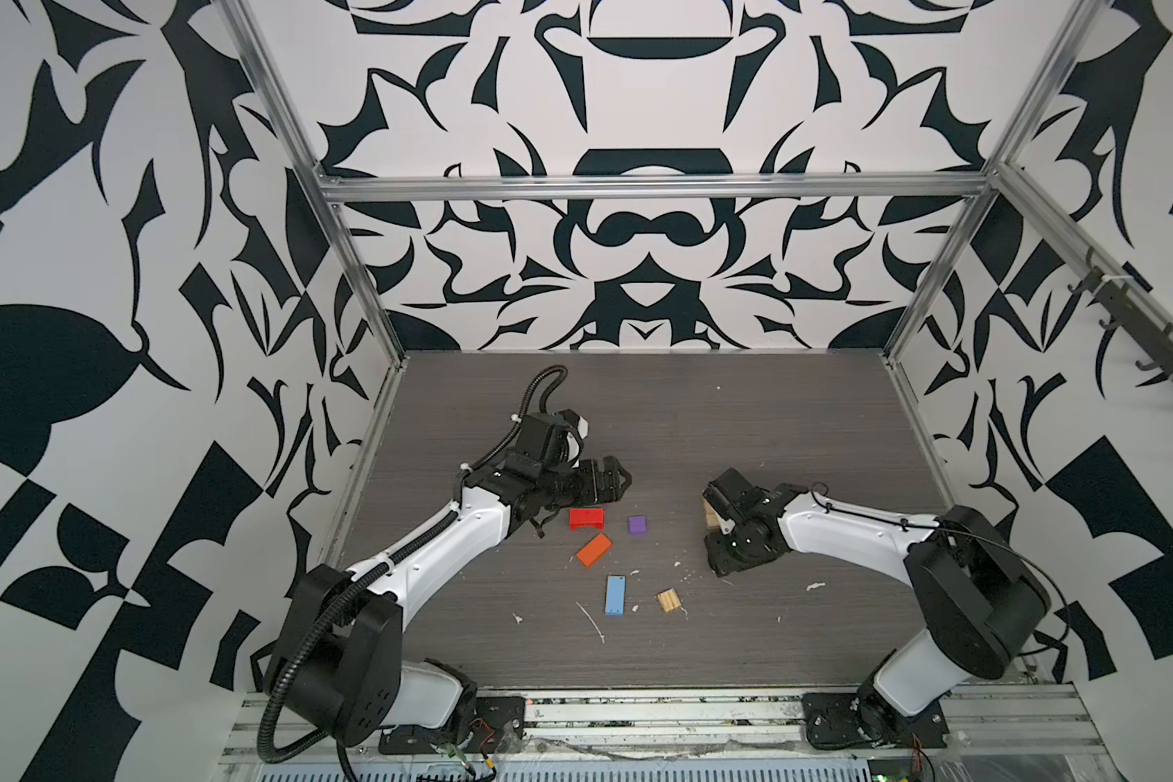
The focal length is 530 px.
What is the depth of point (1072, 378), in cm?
78.7
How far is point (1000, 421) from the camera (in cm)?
93.6
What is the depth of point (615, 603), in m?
0.857
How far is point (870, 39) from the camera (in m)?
0.791
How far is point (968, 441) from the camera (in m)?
1.019
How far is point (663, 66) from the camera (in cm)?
81.8
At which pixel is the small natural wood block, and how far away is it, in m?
(670, 601), 0.859 m
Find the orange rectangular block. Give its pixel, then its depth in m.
(599, 545), 0.924 m
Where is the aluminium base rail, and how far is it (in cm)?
(1034, 726), 76.0 cm
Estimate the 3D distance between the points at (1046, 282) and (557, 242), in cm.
85.1
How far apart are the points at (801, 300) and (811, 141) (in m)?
0.361
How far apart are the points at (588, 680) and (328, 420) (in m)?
0.683
